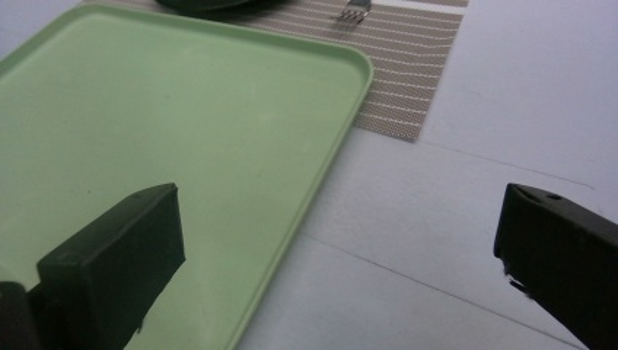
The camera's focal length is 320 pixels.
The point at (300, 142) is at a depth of 22.7 cm.
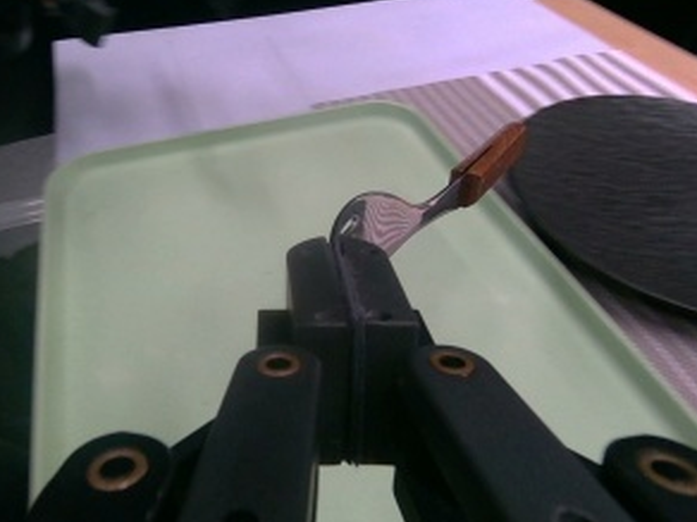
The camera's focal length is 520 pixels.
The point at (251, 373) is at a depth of 7.2 cm.
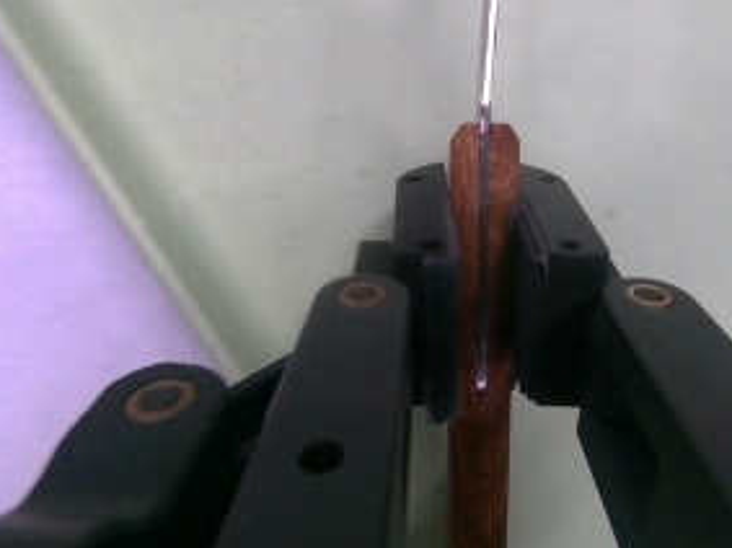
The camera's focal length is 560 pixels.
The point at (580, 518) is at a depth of 11.4 cm.
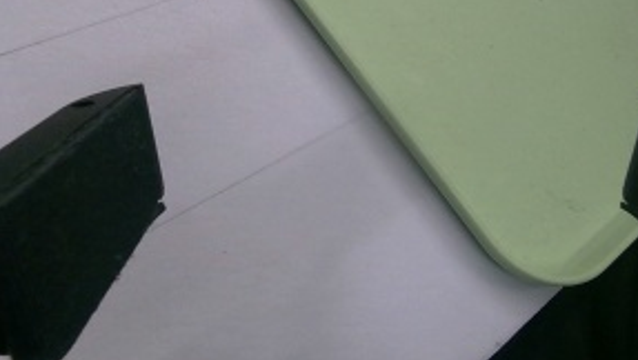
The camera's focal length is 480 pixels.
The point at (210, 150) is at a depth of 19.0 cm.
